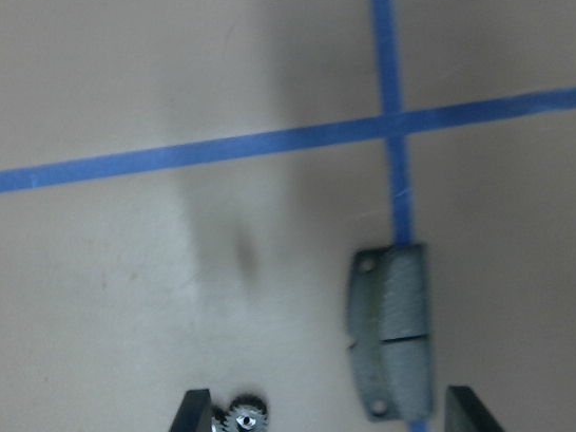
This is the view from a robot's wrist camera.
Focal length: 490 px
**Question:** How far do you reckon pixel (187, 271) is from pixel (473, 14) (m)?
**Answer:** Close to 0.182 metres.

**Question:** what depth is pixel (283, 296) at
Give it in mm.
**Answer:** The depth is 244 millimetres.

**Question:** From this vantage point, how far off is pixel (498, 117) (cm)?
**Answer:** It's about 23.4 centimetres away.

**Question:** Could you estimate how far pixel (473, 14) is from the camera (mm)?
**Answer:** 228 millimetres from the camera.

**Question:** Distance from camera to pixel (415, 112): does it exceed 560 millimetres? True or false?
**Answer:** False.

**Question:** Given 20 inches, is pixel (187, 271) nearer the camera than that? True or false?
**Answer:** True.

